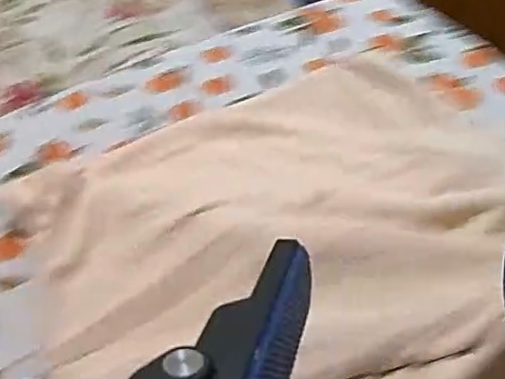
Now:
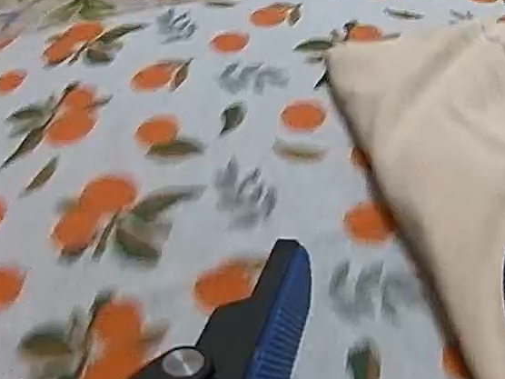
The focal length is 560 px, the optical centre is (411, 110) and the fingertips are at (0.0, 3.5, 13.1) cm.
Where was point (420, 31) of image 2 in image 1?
[101, 140]
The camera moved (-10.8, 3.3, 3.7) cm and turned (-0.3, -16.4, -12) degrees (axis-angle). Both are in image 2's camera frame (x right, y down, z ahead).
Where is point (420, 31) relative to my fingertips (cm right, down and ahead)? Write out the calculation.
Match in image 1: (101, 140)
Lens distortion: too large to triangulate
Depth ≈ 32.5 cm
Right of the camera = (x - centre x) * depth / focal length = (420 - 411) * 32.5 / 560 = 0.5 cm
Down from the camera = (y - centre y) * depth / focal length = (31 - 110) * 32.5 / 560 = -4.6 cm
Offset = (right, down, depth) - fingertips = (0.5, -4.6, 32.5) - (0.0, 3.5, 13.1) = (0.5, -8.1, 19.4) cm
Between the fingers? no
